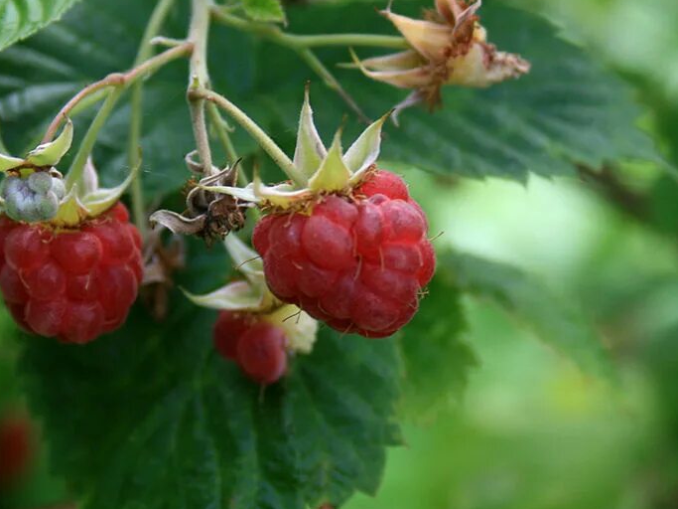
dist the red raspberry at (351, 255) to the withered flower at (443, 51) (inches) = 1.3
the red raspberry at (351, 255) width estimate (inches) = 0.6
